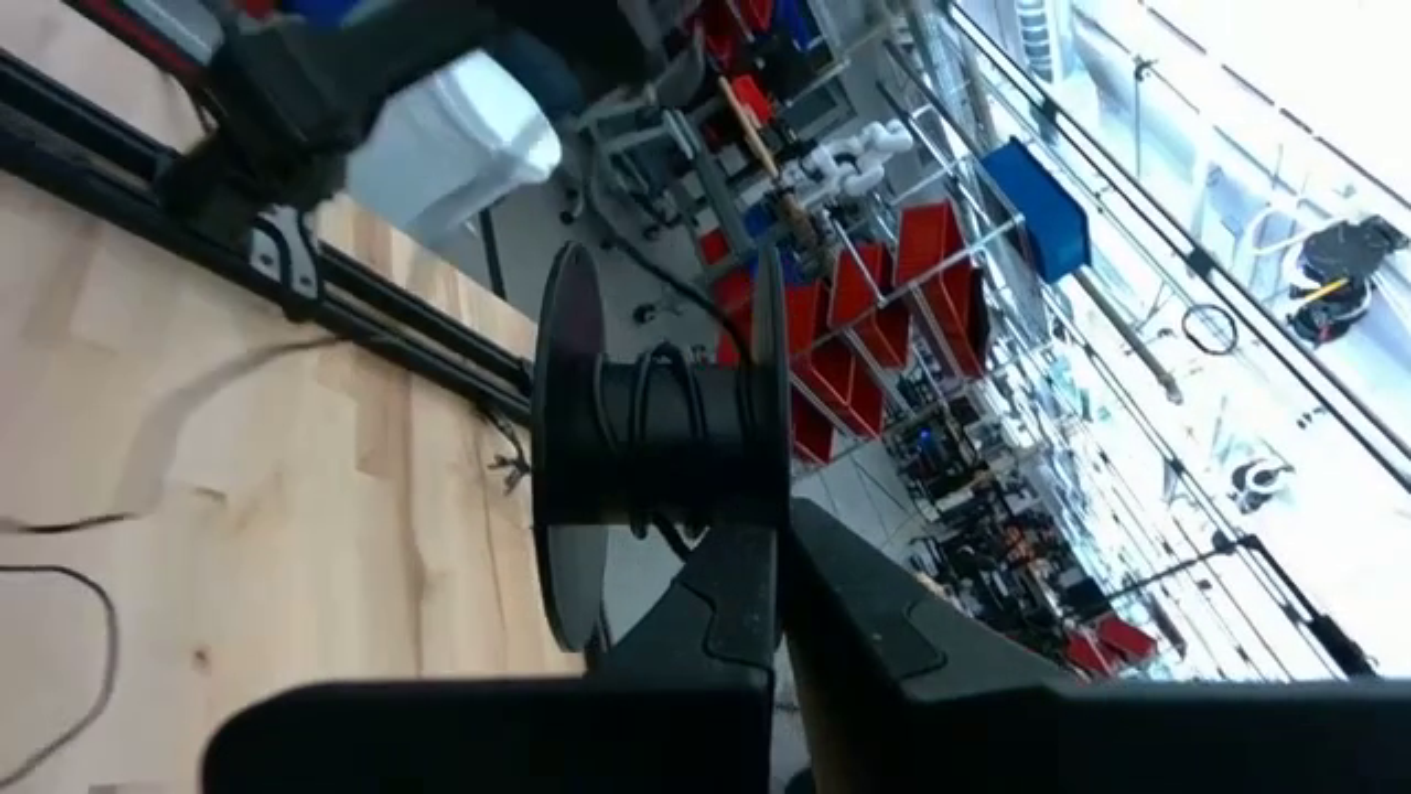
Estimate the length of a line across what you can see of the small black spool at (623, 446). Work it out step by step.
Real size ≈ 4.1 cm
Endpoints: (532, 446), (788, 446)
Size in the image = 788 − 532 = 256 px
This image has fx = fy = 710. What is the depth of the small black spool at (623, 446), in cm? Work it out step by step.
Depth = focal length × real size ÷ size in the image = 710 × 4.1 ÷ 256 = 11.4 cm
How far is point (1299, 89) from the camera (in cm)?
340.2
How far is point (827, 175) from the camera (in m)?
3.409
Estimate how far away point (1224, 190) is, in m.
3.787
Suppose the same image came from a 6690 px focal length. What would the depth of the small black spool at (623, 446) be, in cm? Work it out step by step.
Depth = focal length × real size ÷ size in the image = 6690 × 4.1 ÷ 256 = 107.1 cm
